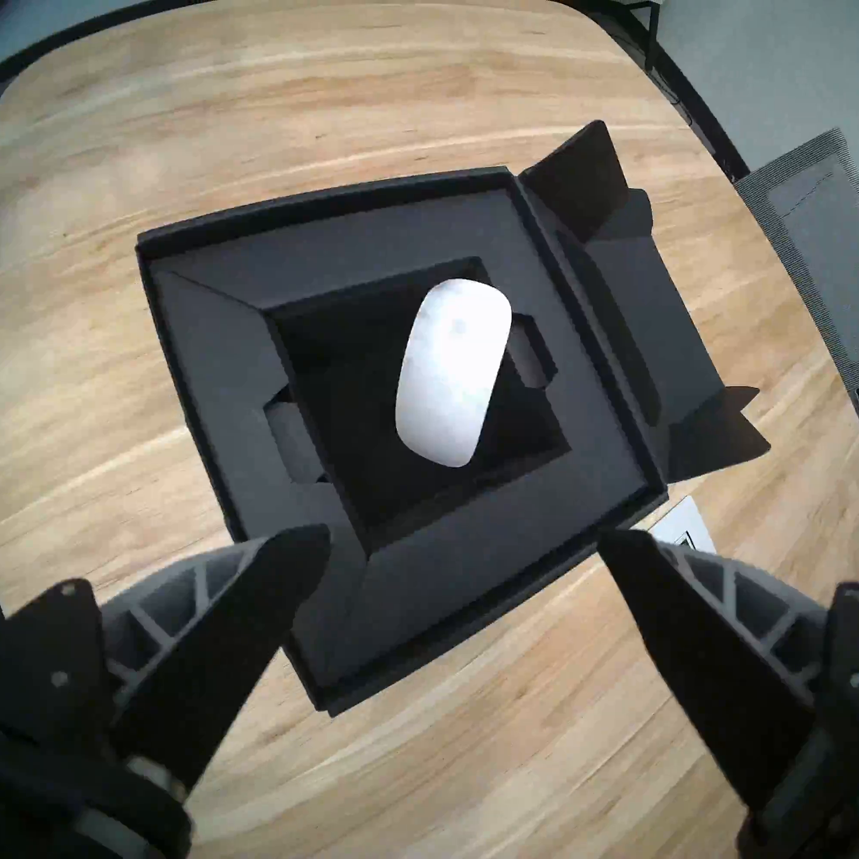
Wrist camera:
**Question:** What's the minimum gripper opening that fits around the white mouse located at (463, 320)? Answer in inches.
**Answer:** ~2.2 in

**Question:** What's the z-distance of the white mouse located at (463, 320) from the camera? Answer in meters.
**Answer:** ~0.231 m

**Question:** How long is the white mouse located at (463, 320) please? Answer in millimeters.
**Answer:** ~109 mm

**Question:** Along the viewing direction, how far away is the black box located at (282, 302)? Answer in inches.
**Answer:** ~7.5 in

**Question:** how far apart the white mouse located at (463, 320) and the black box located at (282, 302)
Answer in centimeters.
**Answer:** ~9.3 cm

